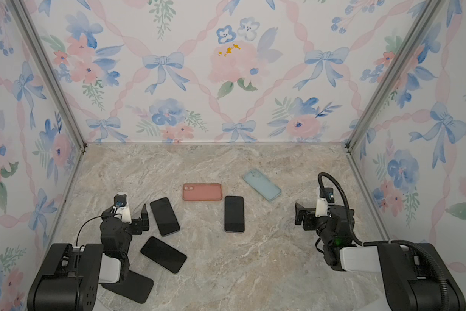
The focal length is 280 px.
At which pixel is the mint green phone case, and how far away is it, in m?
(269, 190), 1.090 m
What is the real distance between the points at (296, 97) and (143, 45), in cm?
59.7
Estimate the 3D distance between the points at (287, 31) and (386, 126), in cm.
52.5
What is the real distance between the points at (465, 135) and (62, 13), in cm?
118.0
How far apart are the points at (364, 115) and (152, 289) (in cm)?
103.2
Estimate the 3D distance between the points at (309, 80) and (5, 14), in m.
0.98
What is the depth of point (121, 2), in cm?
83.9
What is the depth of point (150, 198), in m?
1.06
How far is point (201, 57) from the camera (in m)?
0.97
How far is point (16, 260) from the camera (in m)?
0.83
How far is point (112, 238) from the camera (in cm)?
70.3
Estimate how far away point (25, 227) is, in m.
0.90
